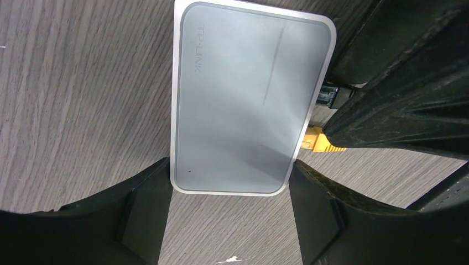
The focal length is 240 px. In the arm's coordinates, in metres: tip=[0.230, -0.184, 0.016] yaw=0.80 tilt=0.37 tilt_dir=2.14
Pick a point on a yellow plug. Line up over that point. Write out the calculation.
Yellow plug: at (316, 143)
Where the gripper would land: (229, 162)
Error right in the picture ≈ 0.050 m
Error up in the picture ≈ 0.016 m
Picture right, in the arm's axes = (cos(yaw), sin(yaw)) = (cos(0.80), sin(0.80)) = (0.697, 0.717)
Picture up, in the arm's axes = (-sin(yaw), cos(yaw)) = (-0.717, 0.697)
Move = error right × picture right + error up × picture up = 0.050 × (0.697, 0.717) + 0.016 × (-0.717, 0.697) = (0.023, 0.047) m
Goal = tip + move = (0.230, -0.184) + (0.023, 0.047) = (0.253, -0.137) m
Distance to move = √(0.023² + 0.047²) = 0.052 m
Already lined up (within 0.02 m)? 0.052 ≥ 0.02, so no
